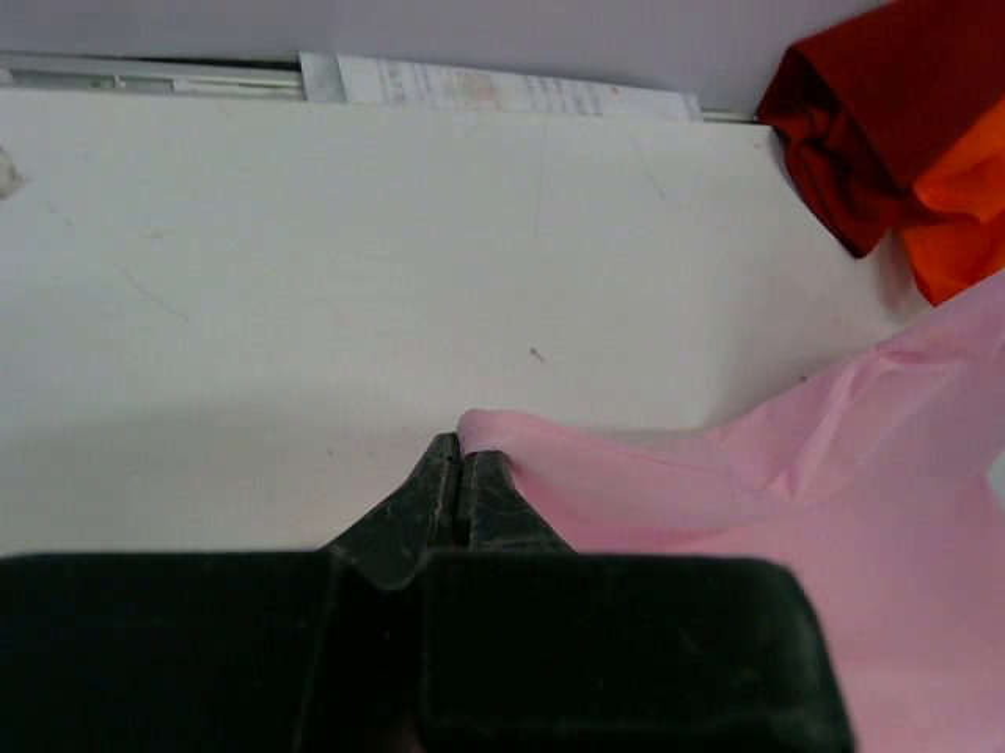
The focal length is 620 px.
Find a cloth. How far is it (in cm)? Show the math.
Position in the image: (870, 98)
Edges: (819, 35), (950, 147)
Size in the image = √((950 - 819)² + (147 - 35)²) = 172 px
Actual size ≈ 13.3 cm
Depth = focal length · actual size / size in the image = 620 · 13.3 / 172 = 47.9 cm
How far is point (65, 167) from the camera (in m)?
0.281
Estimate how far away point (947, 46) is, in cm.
45.5
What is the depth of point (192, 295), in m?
0.284
